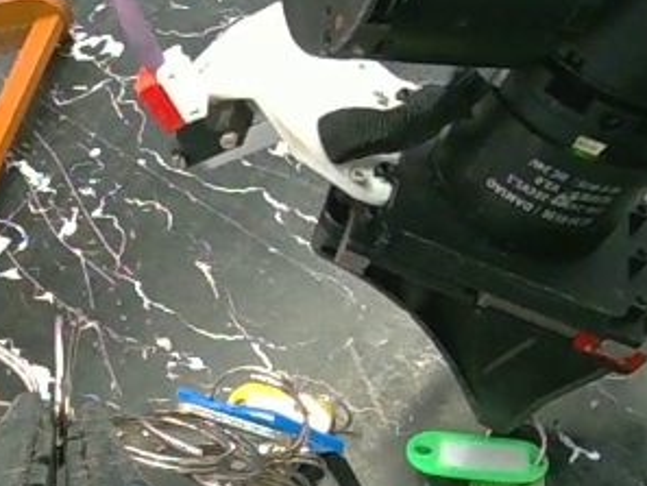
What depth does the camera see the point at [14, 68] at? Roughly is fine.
586 millimeters
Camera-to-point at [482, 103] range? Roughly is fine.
276 millimeters
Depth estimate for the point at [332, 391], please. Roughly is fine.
413 millimeters
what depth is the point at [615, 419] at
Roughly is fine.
378 millimeters
